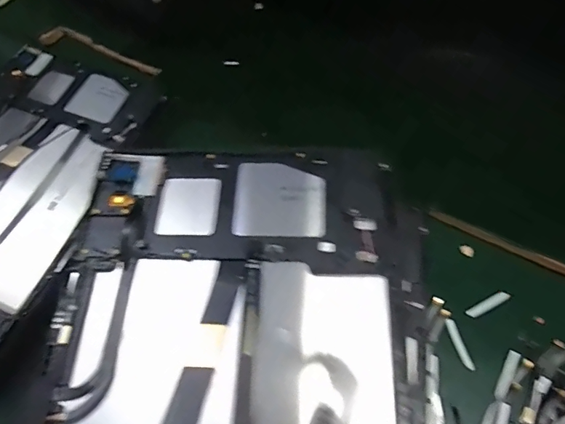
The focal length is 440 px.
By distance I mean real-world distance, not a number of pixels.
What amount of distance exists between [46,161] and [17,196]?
3.3 centimetres

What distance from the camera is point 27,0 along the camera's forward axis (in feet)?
1.462

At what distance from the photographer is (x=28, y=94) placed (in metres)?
0.363

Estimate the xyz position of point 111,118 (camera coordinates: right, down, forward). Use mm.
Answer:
(-134, -73, 348)

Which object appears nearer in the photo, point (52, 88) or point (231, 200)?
point (231, 200)

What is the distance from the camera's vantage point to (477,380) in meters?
0.273

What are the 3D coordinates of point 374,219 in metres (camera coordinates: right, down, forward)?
(0.042, 0.003, 0.204)

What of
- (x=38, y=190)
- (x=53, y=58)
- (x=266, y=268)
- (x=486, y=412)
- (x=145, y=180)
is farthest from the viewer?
(x=53, y=58)

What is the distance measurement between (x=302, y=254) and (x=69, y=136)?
240mm

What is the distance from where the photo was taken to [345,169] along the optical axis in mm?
219

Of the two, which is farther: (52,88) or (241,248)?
(52,88)

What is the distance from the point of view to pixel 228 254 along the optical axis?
203mm

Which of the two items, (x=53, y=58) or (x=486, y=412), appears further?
(x=53, y=58)

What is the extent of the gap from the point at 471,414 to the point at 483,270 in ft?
0.307

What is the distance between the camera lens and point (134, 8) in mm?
390

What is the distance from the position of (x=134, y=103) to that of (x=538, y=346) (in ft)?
1.092

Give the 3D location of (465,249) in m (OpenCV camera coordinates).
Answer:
(0.128, 0.026, 0.311)

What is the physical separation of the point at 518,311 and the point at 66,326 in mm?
268

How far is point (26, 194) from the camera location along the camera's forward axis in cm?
33.1

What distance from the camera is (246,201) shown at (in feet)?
0.709

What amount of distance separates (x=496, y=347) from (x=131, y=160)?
247 mm

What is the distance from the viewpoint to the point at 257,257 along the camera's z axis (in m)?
0.200

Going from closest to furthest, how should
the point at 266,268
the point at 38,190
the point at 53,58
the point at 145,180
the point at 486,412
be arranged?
the point at 266,268, the point at 145,180, the point at 486,412, the point at 38,190, the point at 53,58
